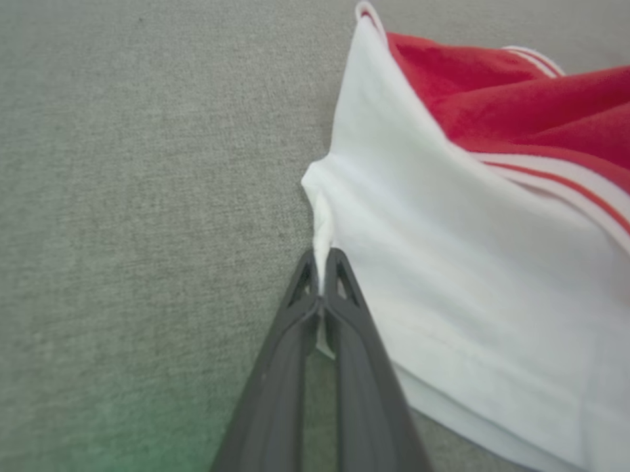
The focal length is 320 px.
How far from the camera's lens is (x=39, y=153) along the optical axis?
0.363ft

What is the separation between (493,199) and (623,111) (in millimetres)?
47

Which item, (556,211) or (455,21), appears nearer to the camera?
(556,211)

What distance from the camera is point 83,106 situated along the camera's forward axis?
125 millimetres

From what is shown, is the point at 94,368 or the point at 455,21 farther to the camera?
the point at 455,21

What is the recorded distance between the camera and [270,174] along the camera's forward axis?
0.381 ft

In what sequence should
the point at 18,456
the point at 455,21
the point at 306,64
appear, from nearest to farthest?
1. the point at 18,456
2. the point at 306,64
3. the point at 455,21

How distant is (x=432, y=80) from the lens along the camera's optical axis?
11.7cm

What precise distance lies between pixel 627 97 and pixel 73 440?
0.604ft

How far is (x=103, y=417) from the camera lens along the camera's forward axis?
0.250 feet

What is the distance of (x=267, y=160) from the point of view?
119 millimetres

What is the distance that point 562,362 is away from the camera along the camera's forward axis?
8.7cm

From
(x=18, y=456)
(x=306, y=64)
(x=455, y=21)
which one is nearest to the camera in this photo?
(x=18, y=456)

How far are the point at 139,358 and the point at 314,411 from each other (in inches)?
1.86

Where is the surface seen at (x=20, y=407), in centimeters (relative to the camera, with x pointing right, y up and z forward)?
(-7.2, -4.2, 7.5)

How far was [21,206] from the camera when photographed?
99 mm

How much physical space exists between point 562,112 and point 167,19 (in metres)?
0.19

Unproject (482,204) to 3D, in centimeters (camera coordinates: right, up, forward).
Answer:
(5.0, 1.0, 9.4)

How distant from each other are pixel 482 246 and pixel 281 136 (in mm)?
83

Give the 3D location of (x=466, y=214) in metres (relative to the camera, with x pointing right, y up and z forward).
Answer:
(0.046, 0.007, 0.096)

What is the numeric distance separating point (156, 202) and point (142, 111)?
48 mm

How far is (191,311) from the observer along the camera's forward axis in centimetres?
9.0
